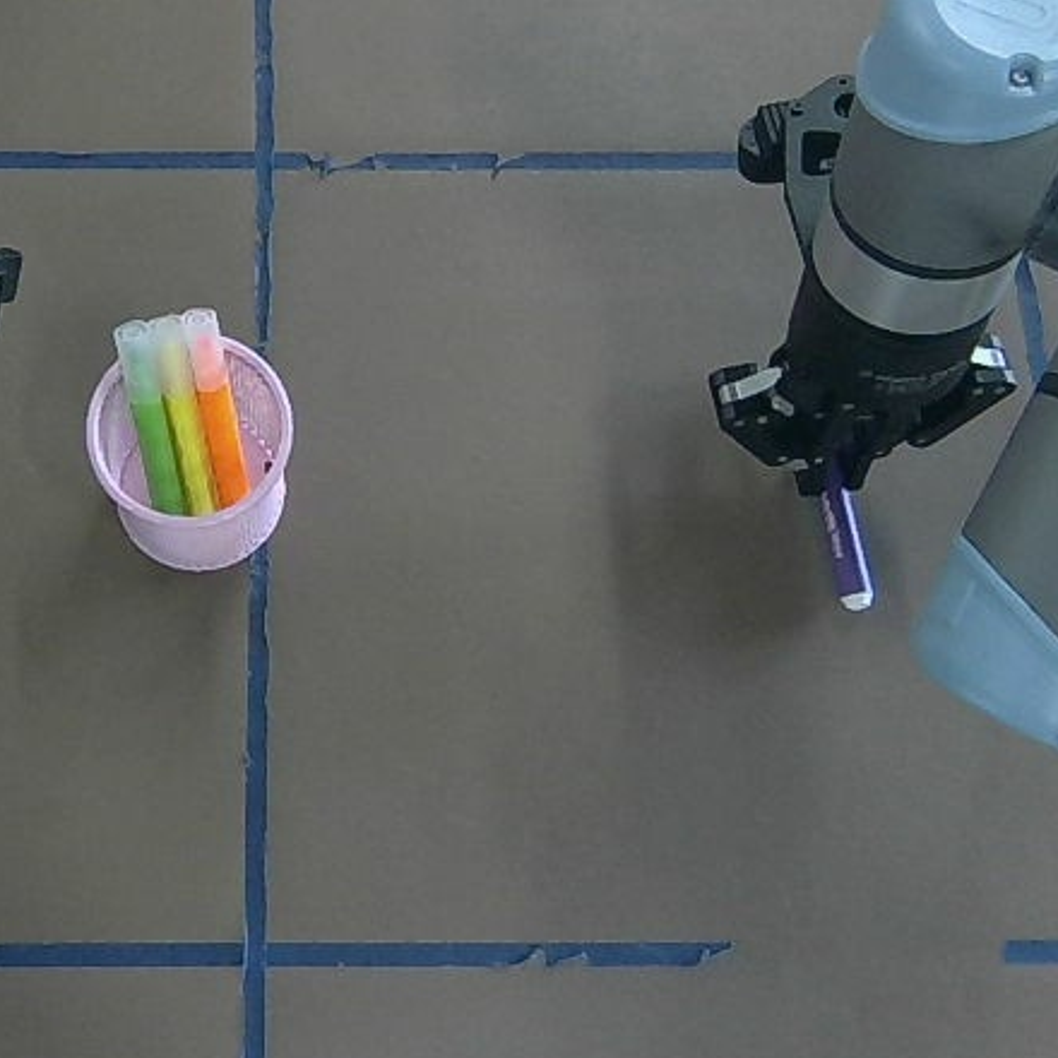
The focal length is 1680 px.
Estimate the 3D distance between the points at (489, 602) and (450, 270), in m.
0.179
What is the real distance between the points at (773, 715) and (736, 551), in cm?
8.0
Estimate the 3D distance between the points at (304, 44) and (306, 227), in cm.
10.9
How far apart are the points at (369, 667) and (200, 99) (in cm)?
31.8
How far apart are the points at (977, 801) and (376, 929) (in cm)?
28.8
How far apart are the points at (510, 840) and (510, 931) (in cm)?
4.0
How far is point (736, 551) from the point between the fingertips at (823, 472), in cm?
5.9
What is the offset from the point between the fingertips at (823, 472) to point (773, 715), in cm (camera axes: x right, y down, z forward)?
-3.4, 11.3, -3.2
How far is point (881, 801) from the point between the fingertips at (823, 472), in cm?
15.8
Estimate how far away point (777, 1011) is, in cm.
75.2
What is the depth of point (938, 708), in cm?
79.7
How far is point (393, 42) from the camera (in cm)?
92.8
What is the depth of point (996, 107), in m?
0.537
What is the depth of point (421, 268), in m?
0.883
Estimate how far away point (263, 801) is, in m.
0.782
